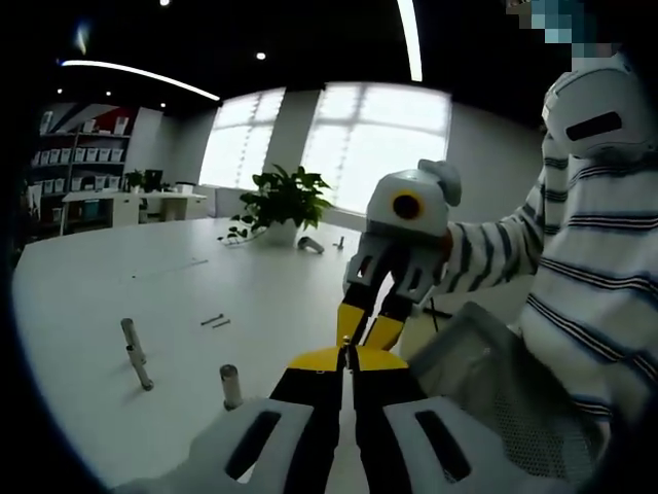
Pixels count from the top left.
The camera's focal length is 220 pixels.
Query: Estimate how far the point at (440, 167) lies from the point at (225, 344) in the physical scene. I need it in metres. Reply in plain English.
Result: The vector from the point at (225, 344) to the point at (440, 167) has a length of 0.363 metres.
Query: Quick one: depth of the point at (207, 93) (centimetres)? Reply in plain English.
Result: The distance from the camera to the point at (207, 93) is 258.0 centimetres.
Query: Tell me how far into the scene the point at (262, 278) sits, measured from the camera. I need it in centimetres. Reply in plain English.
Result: Looking through the camera, the point at (262, 278) is about 55.0 centimetres away.
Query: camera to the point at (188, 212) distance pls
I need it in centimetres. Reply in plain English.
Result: The distance between the lens and the point at (188, 212) is 253.4 centimetres.
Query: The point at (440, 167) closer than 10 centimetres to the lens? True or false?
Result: false
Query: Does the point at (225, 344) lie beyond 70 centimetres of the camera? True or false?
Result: false
